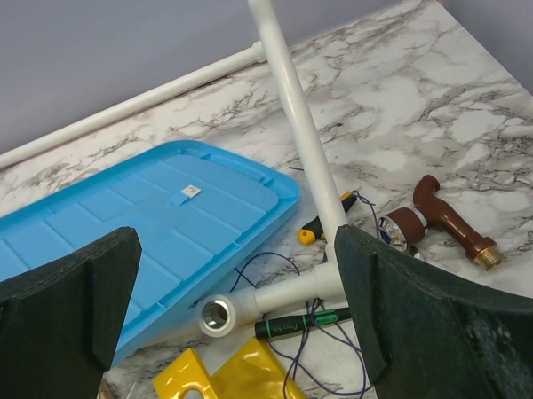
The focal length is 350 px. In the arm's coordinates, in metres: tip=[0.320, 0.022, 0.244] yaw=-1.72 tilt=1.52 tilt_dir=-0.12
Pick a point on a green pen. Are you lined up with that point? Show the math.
Green pen: at (281, 326)
Where the gripper would land if lowered vertically: (328, 347)
Gap right in the picture ≈ -0.040 m
Gap up in the picture ≈ 0.018 m
Picture right, in the arm's axes = (cos(yaw), sin(yaw)) = (cos(-1.72), sin(-1.72)) = (-0.149, -0.989)
Picture up, in the arm's axes = (-sin(yaw), cos(yaw)) = (0.989, -0.149)
Move = gap right × picture right + gap up × picture up = -0.040 × (-0.149, -0.989) + 0.018 × (0.989, -0.149) = (0.024, 0.037) m
New position = tip + move = (0.320, 0.022) + (0.024, 0.037) = (0.344, 0.059) m
Length of the move = √(0.024² + 0.037²) = 0.044 m
Lined up (within 0.02 m)? 0.044 ≥ 0.02, so no
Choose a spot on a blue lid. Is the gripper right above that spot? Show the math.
Blue lid: at (200, 204)
Where the gripper would land if lowered vertically: (328, 347)
Gap right in the picture ≈ -0.117 m
Gap up in the picture ≈ 0.152 m
Picture right, in the arm's axes = (cos(yaw), sin(yaw)) = (cos(-1.72), sin(-1.72)) = (-0.149, -0.989)
Picture up, in the arm's axes = (-sin(yaw), cos(yaw)) = (0.989, -0.149)
Move = gap right × picture right + gap up × picture up = -0.117 × (-0.149, -0.989) + 0.152 × (0.989, -0.149) = (0.168, 0.093) m
New position = tip + move = (0.320, 0.022) + (0.168, 0.093) = (0.488, 0.115) m
Length of the move = √(0.168² + 0.093²) = 0.192 m
Lined up (within 0.02 m)? 0.192 ≥ 0.02, so no
